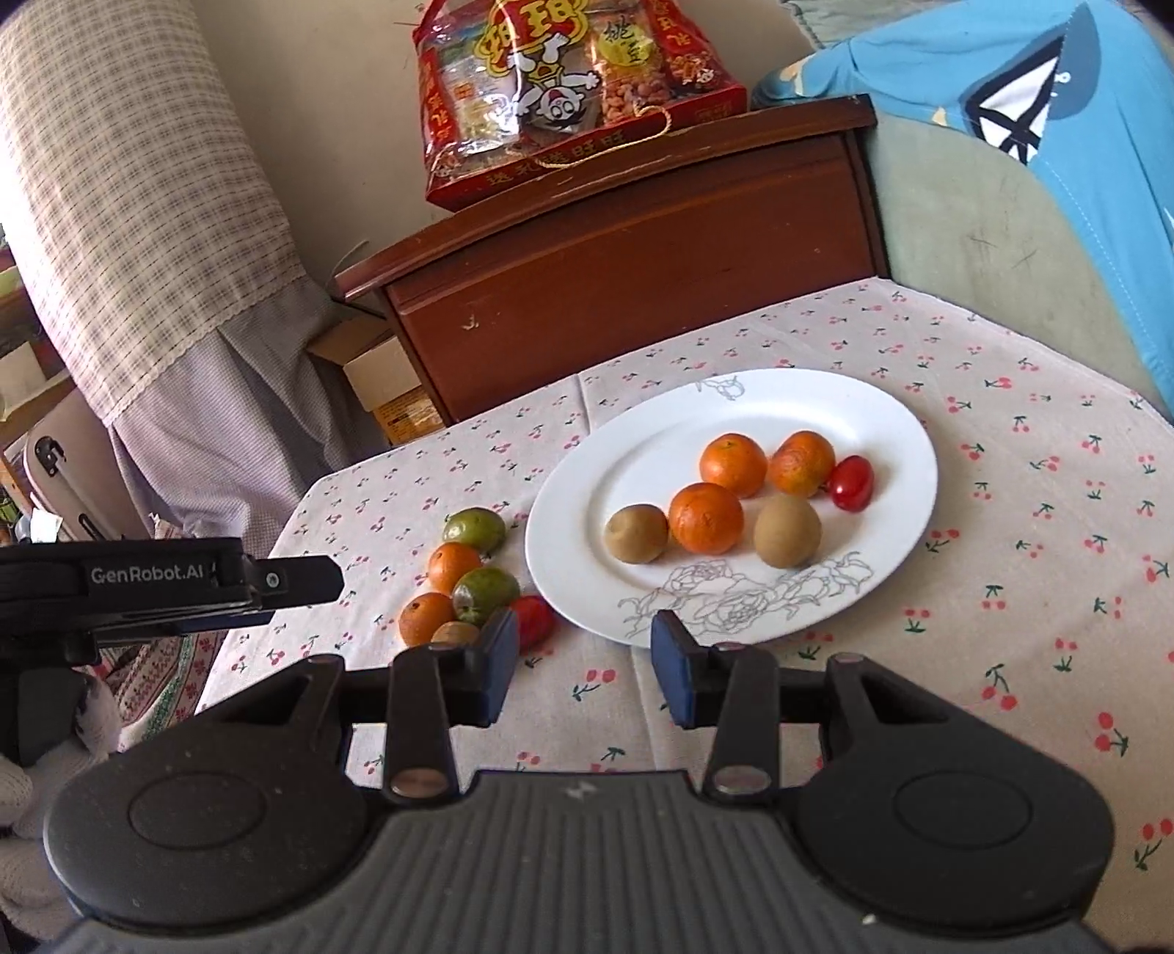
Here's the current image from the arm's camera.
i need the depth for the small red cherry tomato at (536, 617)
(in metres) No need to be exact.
It's roughly 0.23 metres from the lens.
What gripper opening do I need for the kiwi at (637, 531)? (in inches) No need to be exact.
Just about 1 inch.
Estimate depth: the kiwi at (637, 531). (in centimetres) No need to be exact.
Somewhere near 23 centimetres.
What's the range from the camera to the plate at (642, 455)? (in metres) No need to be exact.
The depth is 0.31 metres.
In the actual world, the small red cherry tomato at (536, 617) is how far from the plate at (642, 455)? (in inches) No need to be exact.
About 5 inches apart.
